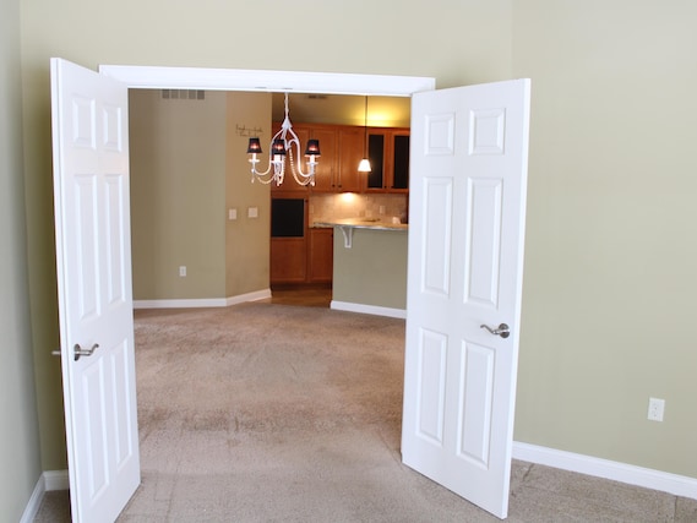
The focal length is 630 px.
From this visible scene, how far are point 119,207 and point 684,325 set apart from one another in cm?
282

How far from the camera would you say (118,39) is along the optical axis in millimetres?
3010

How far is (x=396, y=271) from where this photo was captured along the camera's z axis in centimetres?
709

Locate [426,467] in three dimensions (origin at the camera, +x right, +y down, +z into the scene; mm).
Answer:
(423, 1111, 3381)

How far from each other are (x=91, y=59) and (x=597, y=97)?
99.7 inches

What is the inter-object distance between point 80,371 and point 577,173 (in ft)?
8.49

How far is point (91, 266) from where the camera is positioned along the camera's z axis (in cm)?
256

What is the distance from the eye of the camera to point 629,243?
128 inches

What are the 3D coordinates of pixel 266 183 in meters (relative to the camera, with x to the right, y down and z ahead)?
(-1.05, -1.00, 8.00)

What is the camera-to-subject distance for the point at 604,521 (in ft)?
9.73

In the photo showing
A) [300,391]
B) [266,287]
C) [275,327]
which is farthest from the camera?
[266,287]

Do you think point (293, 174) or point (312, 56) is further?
point (293, 174)

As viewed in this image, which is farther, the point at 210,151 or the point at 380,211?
the point at 380,211

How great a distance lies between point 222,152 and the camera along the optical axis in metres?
7.37

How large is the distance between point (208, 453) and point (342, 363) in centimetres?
198

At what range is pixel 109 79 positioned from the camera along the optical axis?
8.94 ft

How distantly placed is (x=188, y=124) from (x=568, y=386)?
212 inches

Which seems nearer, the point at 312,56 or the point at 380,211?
the point at 312,56

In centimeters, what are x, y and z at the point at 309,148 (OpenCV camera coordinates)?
(-41, -119, 660)

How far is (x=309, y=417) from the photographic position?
4.20 metres

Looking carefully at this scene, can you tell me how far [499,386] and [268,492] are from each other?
1.29m

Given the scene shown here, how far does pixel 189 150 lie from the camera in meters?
7.28

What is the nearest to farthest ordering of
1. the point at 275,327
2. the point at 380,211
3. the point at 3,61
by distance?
the point at 3,61 → the point at 275,327 → the point at 380,211
